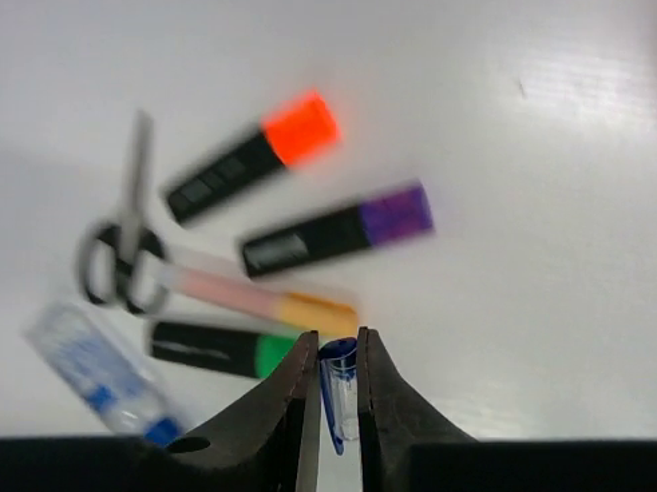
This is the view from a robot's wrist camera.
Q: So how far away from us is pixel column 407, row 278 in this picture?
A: approximately 27.9cm
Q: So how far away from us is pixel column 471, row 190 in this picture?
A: approximately 26.7cm
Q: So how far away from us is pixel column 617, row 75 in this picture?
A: approximately 24.6cm
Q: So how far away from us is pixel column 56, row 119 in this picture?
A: approximately 32.7cm
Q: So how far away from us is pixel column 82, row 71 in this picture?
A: approximately 32.1cm
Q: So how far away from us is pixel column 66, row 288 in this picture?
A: approximately 33.4cm
